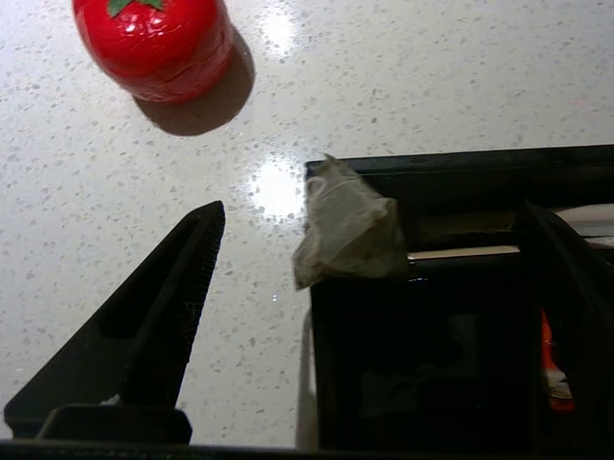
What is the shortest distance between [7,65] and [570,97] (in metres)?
0.347

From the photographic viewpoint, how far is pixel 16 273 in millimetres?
253

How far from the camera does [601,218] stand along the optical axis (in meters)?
0.151

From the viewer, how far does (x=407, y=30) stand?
24.6 centimetres

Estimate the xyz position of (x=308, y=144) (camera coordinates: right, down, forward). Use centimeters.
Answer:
(0.1, -5.0, 24.3)

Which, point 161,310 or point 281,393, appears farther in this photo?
point 281,393

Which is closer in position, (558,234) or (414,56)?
(558,234)

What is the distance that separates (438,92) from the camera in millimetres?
239

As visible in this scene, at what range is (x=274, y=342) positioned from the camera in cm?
23.0

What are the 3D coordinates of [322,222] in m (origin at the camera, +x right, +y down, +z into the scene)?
(0.005, -0.002, 0.130)

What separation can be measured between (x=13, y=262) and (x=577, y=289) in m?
0.286

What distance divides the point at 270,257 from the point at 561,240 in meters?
0.163

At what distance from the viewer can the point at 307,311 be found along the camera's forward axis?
230 mm

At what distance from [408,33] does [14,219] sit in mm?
261

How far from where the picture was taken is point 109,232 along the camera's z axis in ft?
0.820

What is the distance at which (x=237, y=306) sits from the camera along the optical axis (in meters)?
0.235

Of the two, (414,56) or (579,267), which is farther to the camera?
(414,56)

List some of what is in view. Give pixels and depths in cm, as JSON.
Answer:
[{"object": "greyish-green tea bag", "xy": [346, 233], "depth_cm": 12.2}]
